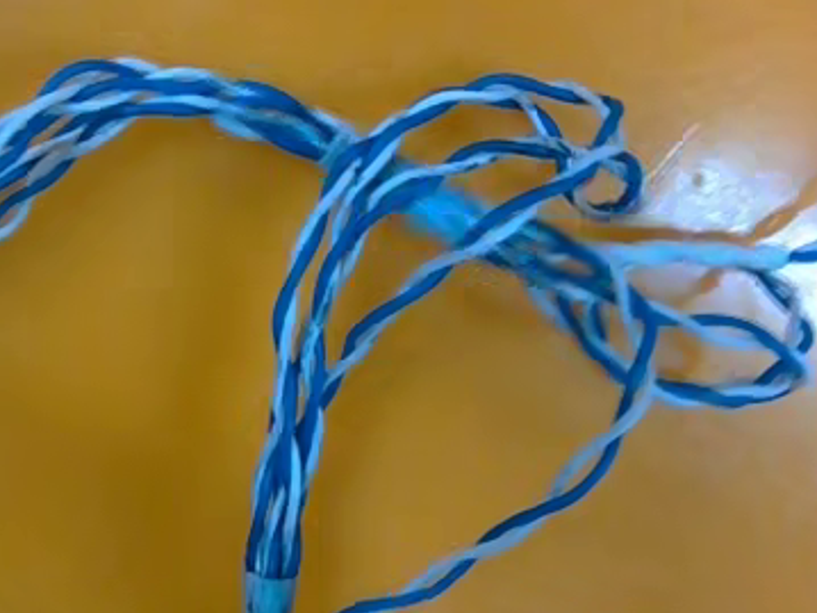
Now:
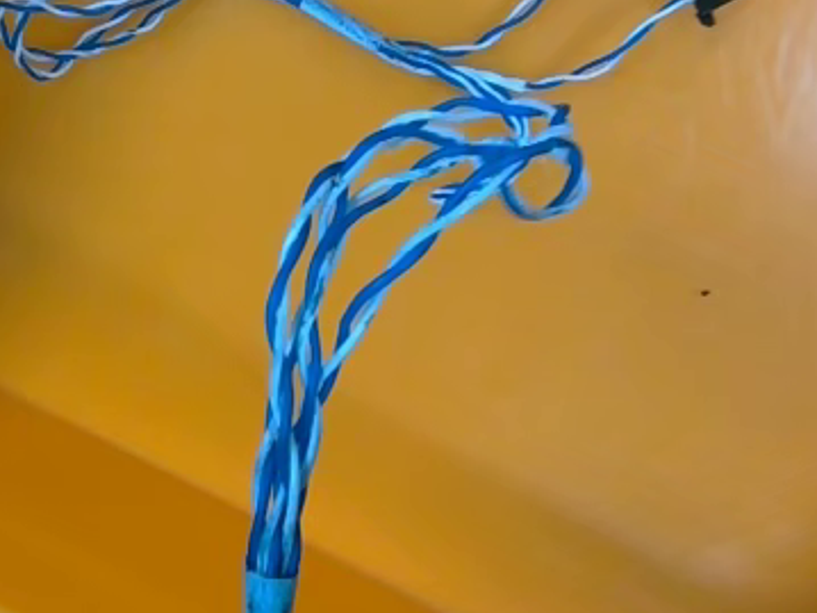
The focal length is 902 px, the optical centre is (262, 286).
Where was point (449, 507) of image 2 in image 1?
out of view
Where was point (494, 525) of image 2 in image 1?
out of view
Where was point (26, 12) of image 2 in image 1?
out of view
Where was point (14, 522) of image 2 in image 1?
out of view
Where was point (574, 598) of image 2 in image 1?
out of view
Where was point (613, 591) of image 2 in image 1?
out of view
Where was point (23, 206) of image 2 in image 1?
out of view
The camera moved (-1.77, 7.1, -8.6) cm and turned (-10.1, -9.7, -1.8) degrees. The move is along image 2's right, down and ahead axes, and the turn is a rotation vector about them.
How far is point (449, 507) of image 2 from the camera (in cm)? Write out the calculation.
In image 1: out of view, so can't triangulate
Estimated depth ≈ 24.4 cm
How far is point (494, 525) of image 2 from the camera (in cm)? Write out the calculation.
In image 1: out of view, so can't triangulate
Estimated depth ≈ 24.4 cm
